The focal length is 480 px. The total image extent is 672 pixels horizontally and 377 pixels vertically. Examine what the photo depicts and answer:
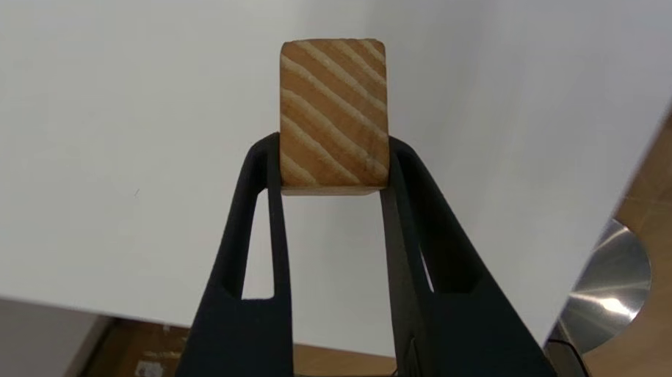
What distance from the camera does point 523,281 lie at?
38.6 cm

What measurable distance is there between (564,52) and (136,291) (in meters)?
0.378

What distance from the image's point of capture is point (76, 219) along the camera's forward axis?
372mm

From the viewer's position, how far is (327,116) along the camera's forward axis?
11.1 centimetres

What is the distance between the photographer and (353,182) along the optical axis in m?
0.111

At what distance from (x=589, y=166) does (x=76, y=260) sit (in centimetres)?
40.8

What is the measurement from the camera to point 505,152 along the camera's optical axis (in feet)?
1.082

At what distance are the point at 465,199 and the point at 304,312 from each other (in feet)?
0.555

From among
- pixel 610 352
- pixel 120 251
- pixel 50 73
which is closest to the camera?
pixel 50 73

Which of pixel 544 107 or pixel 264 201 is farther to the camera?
pixel 264 201

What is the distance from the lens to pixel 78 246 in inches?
15.23

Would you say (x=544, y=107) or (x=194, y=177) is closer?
(x=544, y=107)

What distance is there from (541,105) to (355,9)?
13.5cm

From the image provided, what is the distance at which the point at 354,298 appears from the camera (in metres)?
0.403

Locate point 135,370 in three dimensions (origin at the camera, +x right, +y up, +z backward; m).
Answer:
(-0.446, -0.404, -1.030)

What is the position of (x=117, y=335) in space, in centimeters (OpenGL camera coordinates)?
(-52.0, -35.0, -109.7)

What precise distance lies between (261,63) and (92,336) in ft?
3.126

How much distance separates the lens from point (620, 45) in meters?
0.291

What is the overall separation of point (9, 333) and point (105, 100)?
0.482 m

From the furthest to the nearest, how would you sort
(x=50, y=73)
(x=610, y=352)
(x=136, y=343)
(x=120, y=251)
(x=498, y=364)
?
1. (x=610, y=352)
2. (x=136, y=343)
3. (x=120, y=251)
4. (x=50, y=73)
5. (x=498, y=364)

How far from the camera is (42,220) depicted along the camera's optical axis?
374mm

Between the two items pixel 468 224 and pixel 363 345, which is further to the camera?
pixel 363 345

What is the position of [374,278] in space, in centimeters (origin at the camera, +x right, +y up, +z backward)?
(3.0, -7.3, -39.1)
